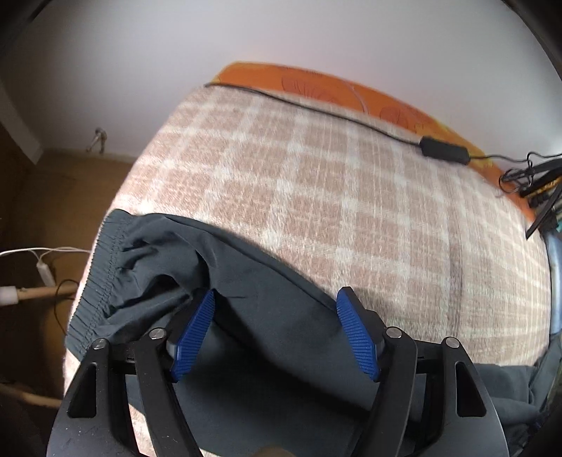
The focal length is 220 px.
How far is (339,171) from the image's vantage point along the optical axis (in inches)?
6.31

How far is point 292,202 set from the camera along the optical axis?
147 millimetres

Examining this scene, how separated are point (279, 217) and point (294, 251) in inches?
0.98

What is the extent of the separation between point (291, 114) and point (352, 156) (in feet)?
0.24

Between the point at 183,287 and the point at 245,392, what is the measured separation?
0.227 ft

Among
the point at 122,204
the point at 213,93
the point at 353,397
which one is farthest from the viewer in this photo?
the point at 213,93

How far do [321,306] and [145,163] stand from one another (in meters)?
0.18

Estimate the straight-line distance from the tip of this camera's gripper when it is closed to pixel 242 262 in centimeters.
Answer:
2.9

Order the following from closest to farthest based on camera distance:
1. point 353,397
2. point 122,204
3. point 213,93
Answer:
1. point 353,397
2. point 122,204
3. point 213,93

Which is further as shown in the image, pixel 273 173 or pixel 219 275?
pixel 273 173

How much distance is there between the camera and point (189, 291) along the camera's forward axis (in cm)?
11.2

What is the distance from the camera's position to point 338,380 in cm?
10.1

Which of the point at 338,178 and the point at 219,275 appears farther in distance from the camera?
the point at 338,178

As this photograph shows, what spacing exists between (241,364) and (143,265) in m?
0.08

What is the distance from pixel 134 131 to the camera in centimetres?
41.5

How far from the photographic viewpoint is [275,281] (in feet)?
0.39

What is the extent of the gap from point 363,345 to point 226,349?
73 millimetres

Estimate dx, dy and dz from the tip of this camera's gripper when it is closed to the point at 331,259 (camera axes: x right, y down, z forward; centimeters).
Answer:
(3.4, -2.0, 0.3)

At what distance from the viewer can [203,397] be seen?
0.302ft

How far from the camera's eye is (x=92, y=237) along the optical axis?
1.481 ft

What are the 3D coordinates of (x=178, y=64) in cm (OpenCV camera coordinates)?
(-15.8, -27.3, 24.1)

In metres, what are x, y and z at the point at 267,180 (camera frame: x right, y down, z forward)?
(-0.007, -0.039, 0.153)

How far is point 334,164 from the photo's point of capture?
0.16m

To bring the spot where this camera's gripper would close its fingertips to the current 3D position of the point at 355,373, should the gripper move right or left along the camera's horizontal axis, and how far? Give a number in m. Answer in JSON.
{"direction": "right", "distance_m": 0.046}

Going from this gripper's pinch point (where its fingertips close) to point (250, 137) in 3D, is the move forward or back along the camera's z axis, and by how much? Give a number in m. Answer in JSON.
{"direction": "forward", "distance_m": 0.038}

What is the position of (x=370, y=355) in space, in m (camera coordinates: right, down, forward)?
(0.035, 0.045, 0.066)
